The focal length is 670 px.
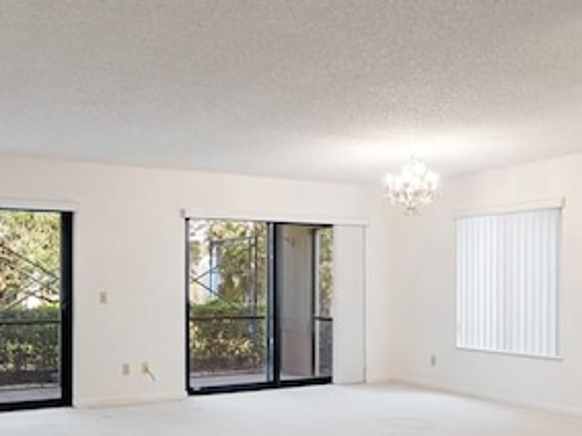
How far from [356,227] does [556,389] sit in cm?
274

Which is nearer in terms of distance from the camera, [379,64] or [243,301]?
[379,64]

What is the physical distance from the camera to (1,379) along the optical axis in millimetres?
5740

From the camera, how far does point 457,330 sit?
7.53 metres

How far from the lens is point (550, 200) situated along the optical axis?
22.0 ft

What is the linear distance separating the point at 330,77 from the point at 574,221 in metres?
3.57

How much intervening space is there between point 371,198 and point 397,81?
4335mm

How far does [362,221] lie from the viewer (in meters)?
8.13

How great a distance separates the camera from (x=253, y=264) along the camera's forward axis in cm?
755

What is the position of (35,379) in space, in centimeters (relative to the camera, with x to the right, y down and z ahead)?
(-240, 152, 592)

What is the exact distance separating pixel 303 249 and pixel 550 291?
2.60 m

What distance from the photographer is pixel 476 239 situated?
24.5 ft

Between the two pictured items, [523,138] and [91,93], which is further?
[523,138]

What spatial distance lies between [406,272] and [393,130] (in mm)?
3298

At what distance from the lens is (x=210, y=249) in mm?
7292

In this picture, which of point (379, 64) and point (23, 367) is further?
point (23, 367)

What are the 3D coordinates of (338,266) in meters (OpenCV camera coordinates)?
(0.52, 0.58, 7.94)

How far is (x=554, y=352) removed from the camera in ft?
21.7

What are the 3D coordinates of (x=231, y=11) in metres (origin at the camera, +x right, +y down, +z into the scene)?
(-0.27, -0.87, 2.90)

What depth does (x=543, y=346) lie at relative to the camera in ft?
22.0

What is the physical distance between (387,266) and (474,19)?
5457mm

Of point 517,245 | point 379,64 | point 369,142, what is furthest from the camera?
point 517,245

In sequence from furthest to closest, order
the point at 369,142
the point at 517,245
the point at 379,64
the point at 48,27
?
the point at 517,245 → the point at 369,142 → the point at 379,64 → the point at 48,27
